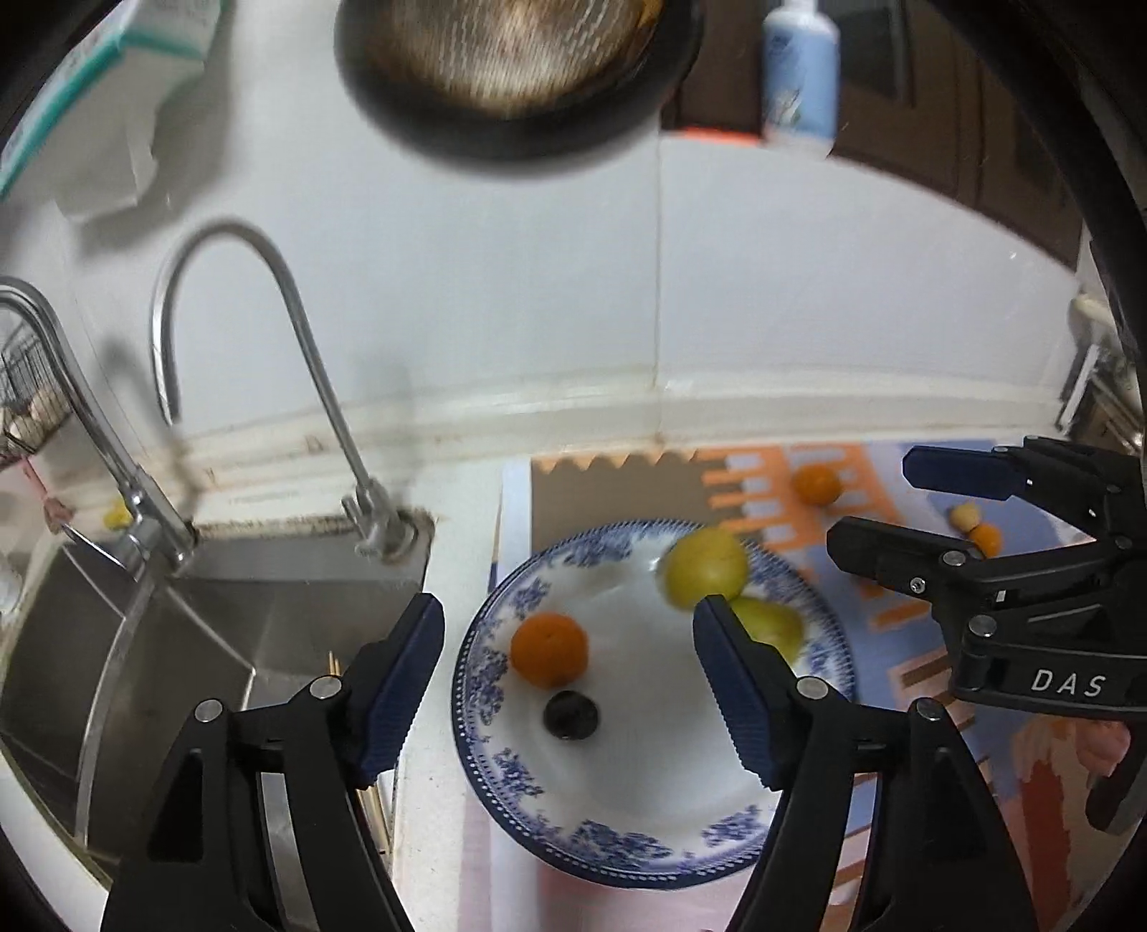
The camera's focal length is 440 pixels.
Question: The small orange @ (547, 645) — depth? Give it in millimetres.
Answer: The small orange @ (547, 645) sits about 204 millimetres away.

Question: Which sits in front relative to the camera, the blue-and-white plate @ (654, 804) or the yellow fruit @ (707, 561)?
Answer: The blue-and-white plate sits closer.

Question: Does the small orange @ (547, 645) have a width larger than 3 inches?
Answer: No.

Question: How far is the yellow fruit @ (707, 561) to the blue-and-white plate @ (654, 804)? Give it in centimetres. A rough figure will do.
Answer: About 13 centimetres.

